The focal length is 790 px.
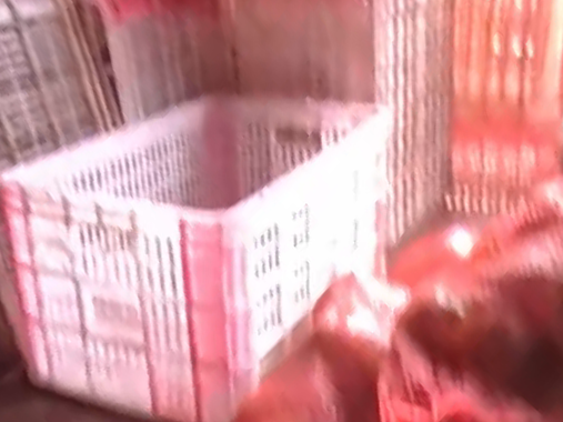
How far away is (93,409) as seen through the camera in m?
0.99

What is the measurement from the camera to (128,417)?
96.9 centimetres

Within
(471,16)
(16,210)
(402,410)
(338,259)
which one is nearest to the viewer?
(402,410)

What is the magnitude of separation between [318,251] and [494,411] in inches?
14.25

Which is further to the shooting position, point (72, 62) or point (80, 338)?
point (72, 62)

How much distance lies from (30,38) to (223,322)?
1.616 feet

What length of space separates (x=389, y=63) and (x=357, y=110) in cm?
13.1

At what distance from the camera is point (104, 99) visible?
1237mm

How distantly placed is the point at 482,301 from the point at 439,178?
0.75m

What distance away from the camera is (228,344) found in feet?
2.96

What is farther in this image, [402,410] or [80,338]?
[80,338]

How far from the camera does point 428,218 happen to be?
1.54 meters

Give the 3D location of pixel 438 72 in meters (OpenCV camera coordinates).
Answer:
(0.291, -0.257, 1.459)

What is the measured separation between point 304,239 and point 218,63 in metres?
0.57

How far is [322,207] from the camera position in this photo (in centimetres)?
104.7

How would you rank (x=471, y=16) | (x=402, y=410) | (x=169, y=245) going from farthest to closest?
1. (x=471, y=16)
2. (x=169, y=245)
3. (x=402, y=410)

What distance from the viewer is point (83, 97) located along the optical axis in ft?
3.91

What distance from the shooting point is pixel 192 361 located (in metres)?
0.93

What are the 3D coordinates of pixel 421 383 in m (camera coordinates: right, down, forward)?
(0.138, 0.170, 0.774)

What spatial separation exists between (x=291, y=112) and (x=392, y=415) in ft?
2.37

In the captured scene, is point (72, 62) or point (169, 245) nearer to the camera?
point (169, 245)

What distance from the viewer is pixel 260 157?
1.41 m

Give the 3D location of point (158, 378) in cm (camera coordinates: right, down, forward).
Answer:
(-14.6, 19.9, 95.0)
